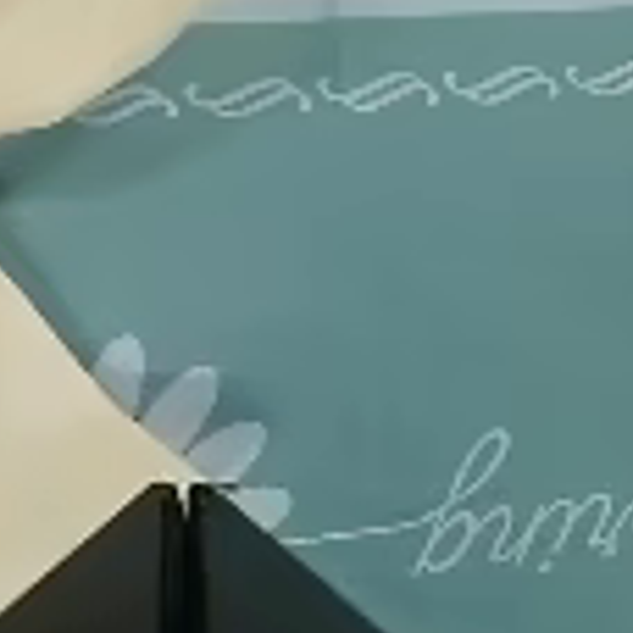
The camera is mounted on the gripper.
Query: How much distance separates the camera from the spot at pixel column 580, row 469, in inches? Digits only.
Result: 14.6
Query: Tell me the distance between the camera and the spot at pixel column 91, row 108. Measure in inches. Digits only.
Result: 12.5
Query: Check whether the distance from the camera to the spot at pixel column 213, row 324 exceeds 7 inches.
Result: Yes
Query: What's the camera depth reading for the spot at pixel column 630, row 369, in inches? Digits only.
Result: 14.7
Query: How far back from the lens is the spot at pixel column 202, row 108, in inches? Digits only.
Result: 12.8
